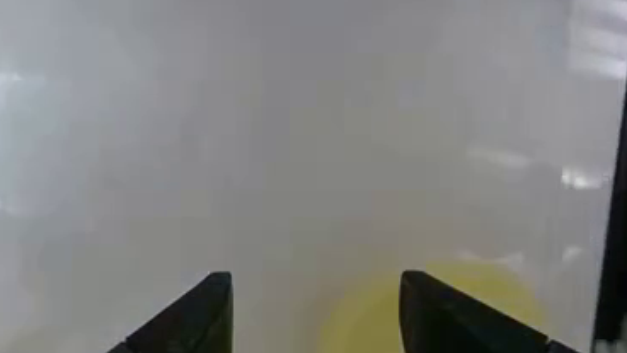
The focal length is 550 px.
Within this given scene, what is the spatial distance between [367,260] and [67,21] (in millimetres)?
181

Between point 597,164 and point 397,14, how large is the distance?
0.509 ft

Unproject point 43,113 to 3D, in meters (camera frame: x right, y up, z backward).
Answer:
(-0.116, 0.027, -0.228)

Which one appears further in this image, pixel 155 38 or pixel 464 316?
pixel 155 38

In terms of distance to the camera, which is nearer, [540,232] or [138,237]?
[138,237]

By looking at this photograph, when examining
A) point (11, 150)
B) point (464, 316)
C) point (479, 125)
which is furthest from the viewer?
point (479, 125)

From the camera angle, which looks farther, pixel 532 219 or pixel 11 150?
pixel 532 219

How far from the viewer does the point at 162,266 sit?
246 millimetres

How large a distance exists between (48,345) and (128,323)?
35mm

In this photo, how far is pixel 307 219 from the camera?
0.897 feet

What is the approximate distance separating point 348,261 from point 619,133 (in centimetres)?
19.3

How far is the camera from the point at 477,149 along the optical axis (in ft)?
1.023

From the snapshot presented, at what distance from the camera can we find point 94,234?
9.26 inches

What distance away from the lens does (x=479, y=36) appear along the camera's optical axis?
31.3 cm

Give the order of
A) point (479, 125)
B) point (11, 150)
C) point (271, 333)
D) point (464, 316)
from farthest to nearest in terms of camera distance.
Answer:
1. point (479, 125)
2. point (271, 333)
3. point (11, 150)
4. point (464, 316)

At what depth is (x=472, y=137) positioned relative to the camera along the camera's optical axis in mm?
311

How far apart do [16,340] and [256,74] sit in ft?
0.526

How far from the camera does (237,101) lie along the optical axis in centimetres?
26.1

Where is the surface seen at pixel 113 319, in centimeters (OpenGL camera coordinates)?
(-9.0, -6.4, -23.8)

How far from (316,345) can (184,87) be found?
140 mm

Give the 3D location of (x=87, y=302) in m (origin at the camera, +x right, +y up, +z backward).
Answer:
(-0.100, -0.056, -0.234)

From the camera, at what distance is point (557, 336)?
329mm

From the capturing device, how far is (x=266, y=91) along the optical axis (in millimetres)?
266
